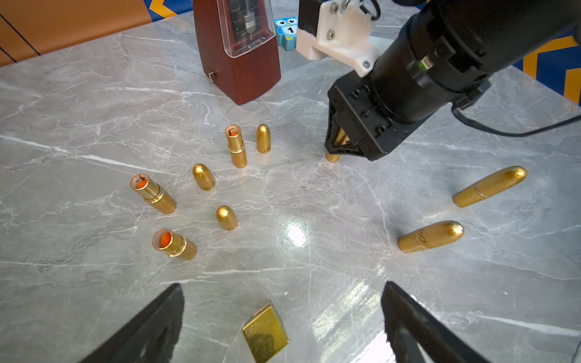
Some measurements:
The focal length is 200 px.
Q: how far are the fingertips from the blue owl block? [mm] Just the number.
429

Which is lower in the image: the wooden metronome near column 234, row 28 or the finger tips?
the finger tips

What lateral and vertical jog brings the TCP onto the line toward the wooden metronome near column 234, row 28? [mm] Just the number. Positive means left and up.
[60, 127]

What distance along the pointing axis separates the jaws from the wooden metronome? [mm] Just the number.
235

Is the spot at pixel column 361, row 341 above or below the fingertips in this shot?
below

